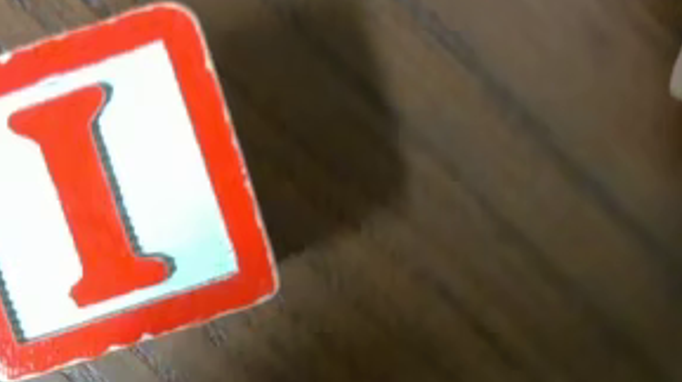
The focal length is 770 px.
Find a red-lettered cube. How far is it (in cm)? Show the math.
Location: (71, 142)
Endpoints: (38, 43), (137, 340)
Apparent size = √((137 - 38)² + (340 - 43)²) = 313 px
Actual size ≈ 2.9 cm
Depth = focal length · actual size / apparent size = 770 · 2.9 / 313 = 7.1 cm
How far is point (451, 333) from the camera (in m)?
0.104
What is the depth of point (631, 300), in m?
0.104
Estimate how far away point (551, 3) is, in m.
0.099
